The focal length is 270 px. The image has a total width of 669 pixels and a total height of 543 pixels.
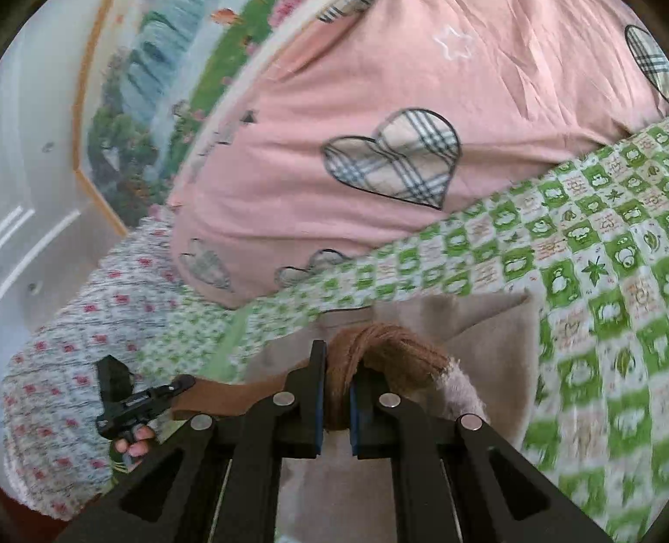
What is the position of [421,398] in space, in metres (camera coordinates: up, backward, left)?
(-0.061, -0.113, -0.042)

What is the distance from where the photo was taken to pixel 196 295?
2.697ft

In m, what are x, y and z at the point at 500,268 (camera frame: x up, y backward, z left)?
(0.004, -0.249, -0.180)

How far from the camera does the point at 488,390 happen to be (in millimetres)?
181

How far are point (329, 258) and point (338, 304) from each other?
0.11m

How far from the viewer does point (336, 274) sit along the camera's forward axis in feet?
1.64

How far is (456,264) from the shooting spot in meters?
0.33

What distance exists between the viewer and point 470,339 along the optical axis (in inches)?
8.70

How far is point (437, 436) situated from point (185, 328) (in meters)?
0.86

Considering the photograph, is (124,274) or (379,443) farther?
(124,274)

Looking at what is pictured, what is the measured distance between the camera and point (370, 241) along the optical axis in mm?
468

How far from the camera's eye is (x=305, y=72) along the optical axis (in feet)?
1.16

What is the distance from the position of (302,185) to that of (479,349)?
0.37 meters

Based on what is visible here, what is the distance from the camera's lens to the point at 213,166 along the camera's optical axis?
1.629ft

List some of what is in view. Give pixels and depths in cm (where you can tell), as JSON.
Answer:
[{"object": "floral pillow", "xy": [76, 340]}, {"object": "beige garment", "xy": [501, 336], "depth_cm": 19.7}]

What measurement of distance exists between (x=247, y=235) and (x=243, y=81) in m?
0.41

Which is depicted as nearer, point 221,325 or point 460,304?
point 460,304

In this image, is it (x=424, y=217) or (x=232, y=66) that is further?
(x=232, y=66)
